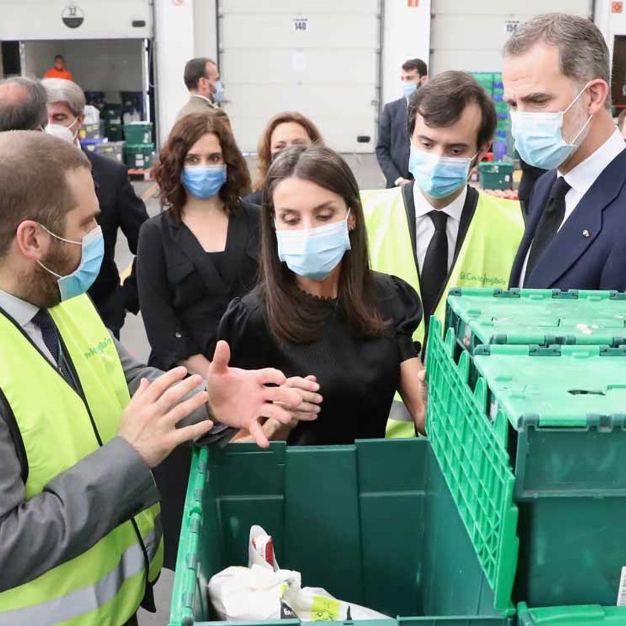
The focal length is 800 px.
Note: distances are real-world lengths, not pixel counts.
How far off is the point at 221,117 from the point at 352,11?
9.76 metres

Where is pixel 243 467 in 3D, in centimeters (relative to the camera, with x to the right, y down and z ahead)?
(-13, 30, 154)

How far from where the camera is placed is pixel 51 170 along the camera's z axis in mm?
1378

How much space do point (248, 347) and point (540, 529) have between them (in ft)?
3.33

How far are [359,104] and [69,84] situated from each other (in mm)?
9306

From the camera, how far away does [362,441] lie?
155cm

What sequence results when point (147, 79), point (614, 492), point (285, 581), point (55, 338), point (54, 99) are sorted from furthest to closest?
point (147, 79) > point (54, 99) > point (55, 338) > point (285, 581) > point (614, 492)

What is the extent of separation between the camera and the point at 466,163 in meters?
2.39

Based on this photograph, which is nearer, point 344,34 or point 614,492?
point 614,492

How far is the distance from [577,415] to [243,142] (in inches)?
479

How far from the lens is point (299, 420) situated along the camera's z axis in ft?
5.61

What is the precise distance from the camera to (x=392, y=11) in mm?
12164

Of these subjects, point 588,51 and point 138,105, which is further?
point 138,105

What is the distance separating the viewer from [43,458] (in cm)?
130

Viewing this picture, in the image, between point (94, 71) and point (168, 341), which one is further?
point (94, 71)

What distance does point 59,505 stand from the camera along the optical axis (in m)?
1.26

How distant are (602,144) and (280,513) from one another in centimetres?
121

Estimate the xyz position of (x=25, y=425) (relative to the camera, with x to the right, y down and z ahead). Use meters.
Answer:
(-0.46, 0.18, 1.27)

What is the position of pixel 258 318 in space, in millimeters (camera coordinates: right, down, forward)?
(-131, 13, 1924)

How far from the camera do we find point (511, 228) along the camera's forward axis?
96.3 inches

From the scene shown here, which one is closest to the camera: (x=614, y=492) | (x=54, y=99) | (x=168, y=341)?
(x=614, y=492)

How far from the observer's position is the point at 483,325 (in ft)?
4.12

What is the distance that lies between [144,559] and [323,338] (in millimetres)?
662
